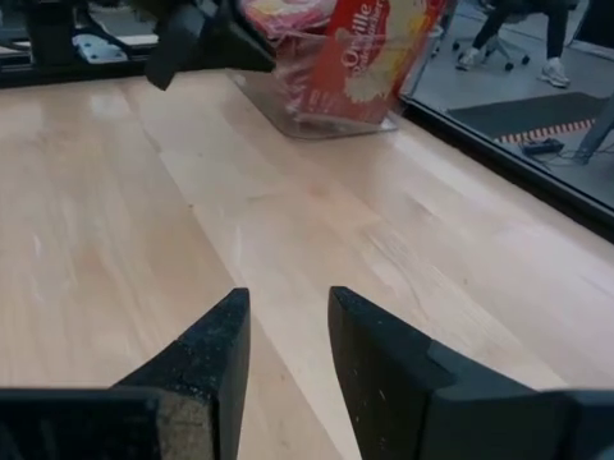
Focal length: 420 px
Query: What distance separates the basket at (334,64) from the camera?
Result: Roughly 0.378 m.
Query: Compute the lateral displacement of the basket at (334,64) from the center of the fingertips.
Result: 0.067 m to the right, more or less.
